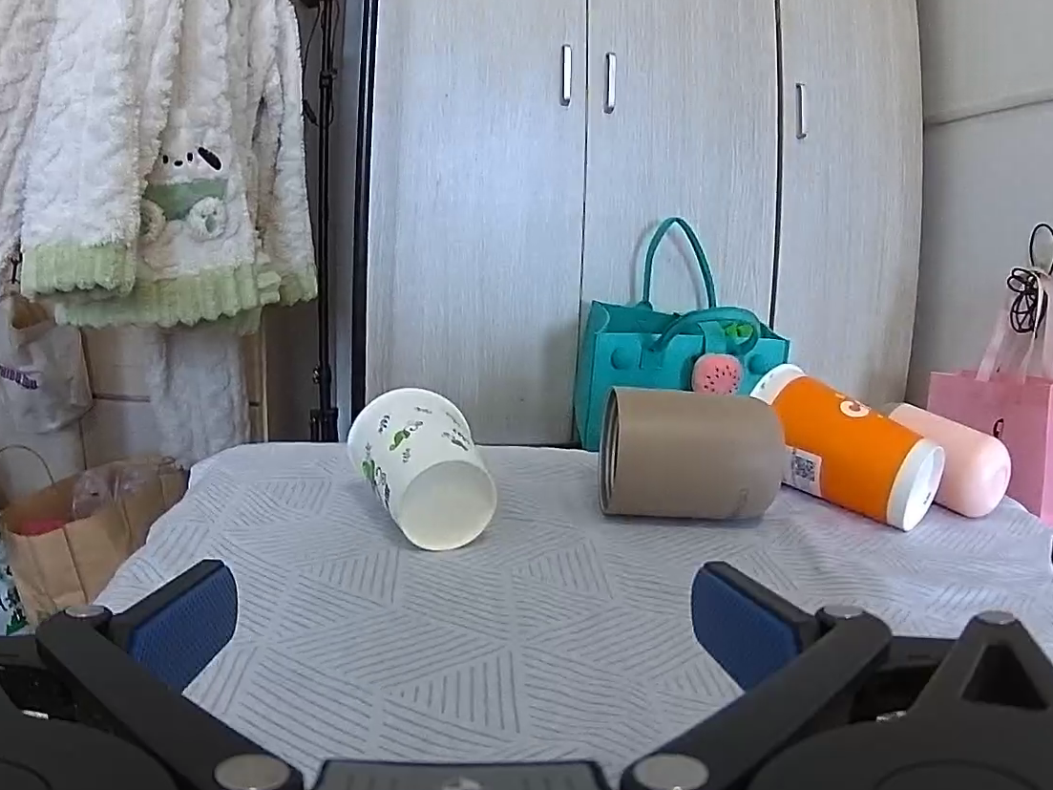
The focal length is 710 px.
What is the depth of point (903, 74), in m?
1.043
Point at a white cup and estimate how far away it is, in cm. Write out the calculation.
Pixel: (412, 446)
Endpoints: (381, 501), (471, 434)
Size in pixels = sqrt((471 - 381)**2 + (501 - 434)**2) = 112 px
Physical size ~ 5.9 cm
Depth = focal length * physical size / size in pixels = 710 * 5.9 / 112 = 37.4 cm
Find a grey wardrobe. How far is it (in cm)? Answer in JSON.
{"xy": [636, 19], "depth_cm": 99.3}
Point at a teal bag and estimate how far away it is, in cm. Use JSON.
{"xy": [630, 347], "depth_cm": 91.2}
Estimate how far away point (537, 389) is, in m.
1.118
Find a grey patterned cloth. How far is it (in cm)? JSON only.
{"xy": [545, 640], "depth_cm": 27.5}
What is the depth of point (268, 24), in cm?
86.1
